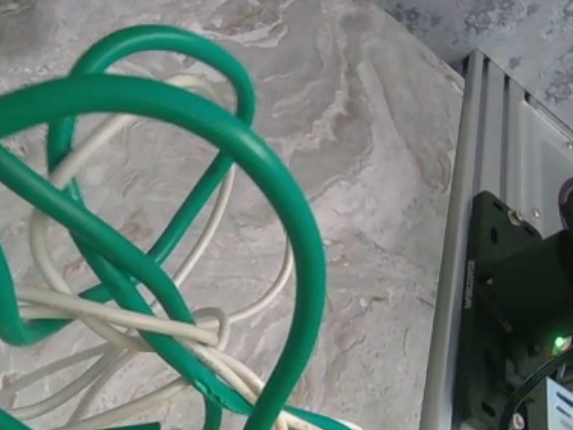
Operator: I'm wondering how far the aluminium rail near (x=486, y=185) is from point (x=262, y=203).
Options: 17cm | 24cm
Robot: 24cm
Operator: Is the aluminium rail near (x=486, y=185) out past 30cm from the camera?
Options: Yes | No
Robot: Yes
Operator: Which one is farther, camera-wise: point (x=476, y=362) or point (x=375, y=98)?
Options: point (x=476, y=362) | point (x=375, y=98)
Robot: point (x=375, y=98)
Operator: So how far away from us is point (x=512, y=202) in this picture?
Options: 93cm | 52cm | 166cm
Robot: 52cm
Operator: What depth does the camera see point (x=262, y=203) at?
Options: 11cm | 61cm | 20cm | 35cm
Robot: 35cm
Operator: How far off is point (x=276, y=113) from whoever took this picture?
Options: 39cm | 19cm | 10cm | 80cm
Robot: 39cm
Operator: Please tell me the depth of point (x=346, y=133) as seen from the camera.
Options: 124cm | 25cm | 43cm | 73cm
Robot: 43cm
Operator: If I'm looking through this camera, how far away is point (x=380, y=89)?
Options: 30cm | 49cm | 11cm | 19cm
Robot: 49cm
